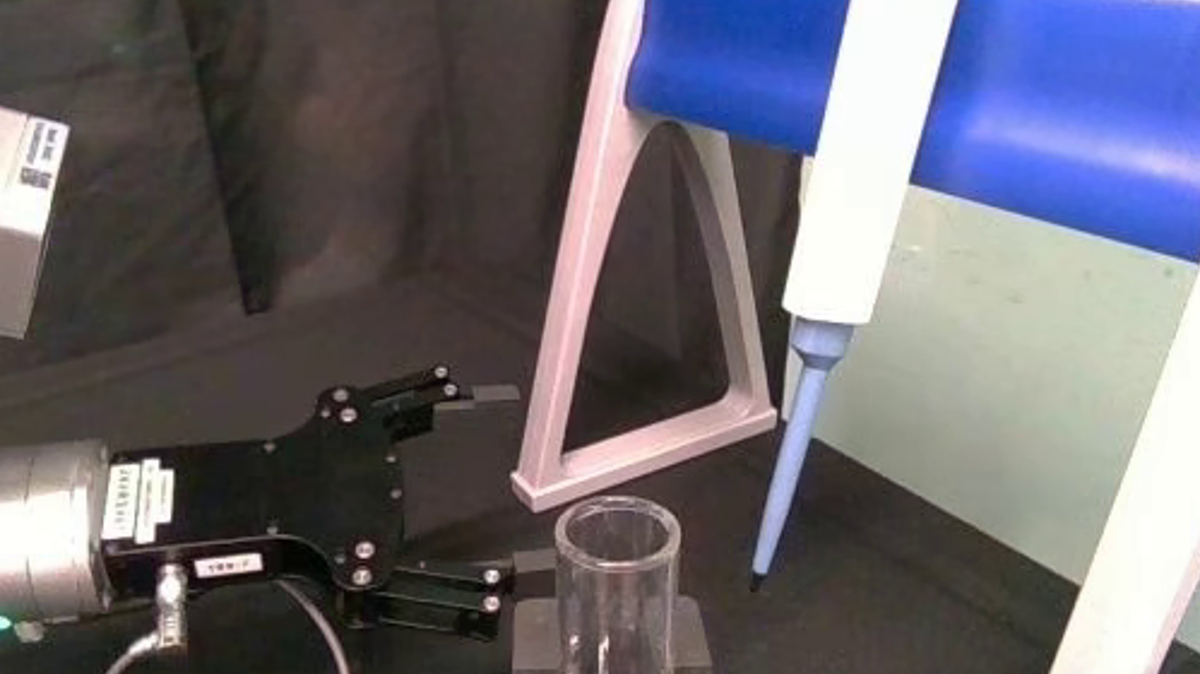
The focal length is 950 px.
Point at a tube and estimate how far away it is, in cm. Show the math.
Location: (619, 540)
Edge pixels: (563, 659), (672, 659)
Size in the image = 672 - 563 = 109 px
Real size ~ 1.6 cm
Distance from the camera = focal length * real size / size in the image = 950 * 1.6 / 109 = 13.9 cm
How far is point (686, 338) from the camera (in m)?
0.94
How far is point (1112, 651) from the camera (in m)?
0.25
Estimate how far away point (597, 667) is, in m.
0.14
